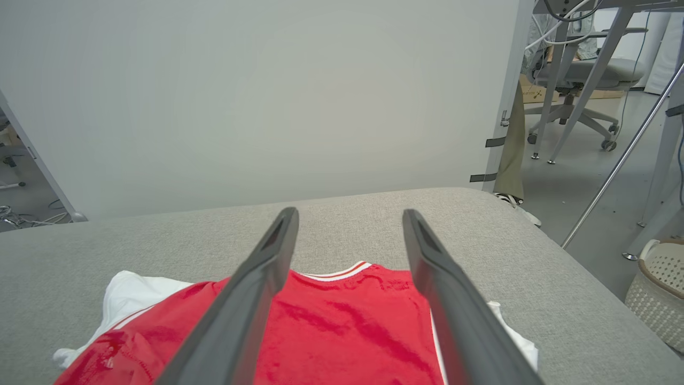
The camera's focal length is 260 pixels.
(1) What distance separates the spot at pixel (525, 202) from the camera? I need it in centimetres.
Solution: 110.2
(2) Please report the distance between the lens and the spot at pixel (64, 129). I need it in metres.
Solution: 0.627
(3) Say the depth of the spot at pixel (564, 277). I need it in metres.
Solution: 0.299
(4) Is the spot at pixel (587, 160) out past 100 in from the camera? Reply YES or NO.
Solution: NO
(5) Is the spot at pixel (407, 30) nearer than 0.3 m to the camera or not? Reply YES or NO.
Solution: NO
